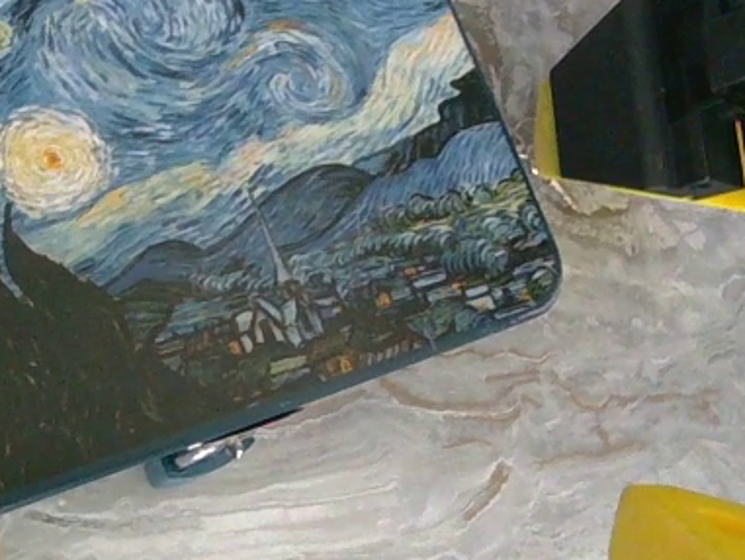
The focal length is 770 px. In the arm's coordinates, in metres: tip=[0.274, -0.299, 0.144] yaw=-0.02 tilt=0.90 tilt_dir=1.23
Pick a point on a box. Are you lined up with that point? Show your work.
Box: pixel (87, 161)
Where the gripper would land if lowered vertically: (126, 542)
Gap right in the image ≈ -0.027 m
Gap up in the image ≈ 0.070 m
Image right, in the arm's axes = (cos(yaw), sin(yaw)) = (cos(-0.02), sin(-0.02)) = (1.000, -0.020)
Image up, in the arm's axes = (-sin(yaw), cos(yaw)) = (0.020, 1.000)
Move = gap right · image right + gap up · image up = -0.027 · (1.000, -0.020) + 0.070 · (0.020, 1.000) = (-0.026, 0.071) m
New position = tip + move = (0.274, -0.299) + (-0.026, 0.071) = (0.248, -0.228) m
Length of the move = √((-0.026)² + 0.071²) = 0.076 m
Lined up (within 0.02 m)? 0.076 ≥ 0.02, so no
